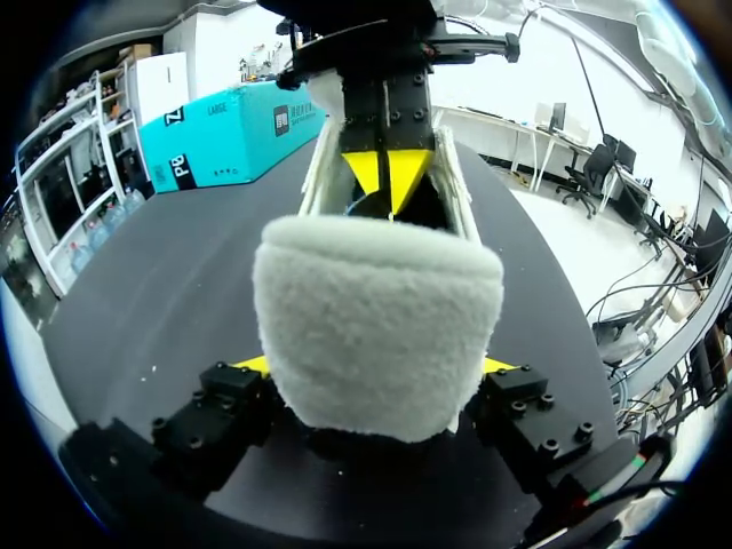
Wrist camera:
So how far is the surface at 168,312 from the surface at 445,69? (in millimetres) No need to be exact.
3245
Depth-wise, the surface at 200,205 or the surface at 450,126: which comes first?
surface at 200,205
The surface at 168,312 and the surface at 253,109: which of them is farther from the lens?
surface at 253,109
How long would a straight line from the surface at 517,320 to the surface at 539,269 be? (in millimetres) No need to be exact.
82
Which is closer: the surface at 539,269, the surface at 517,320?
surface at 517,320
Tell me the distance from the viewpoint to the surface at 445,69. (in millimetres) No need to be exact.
2035
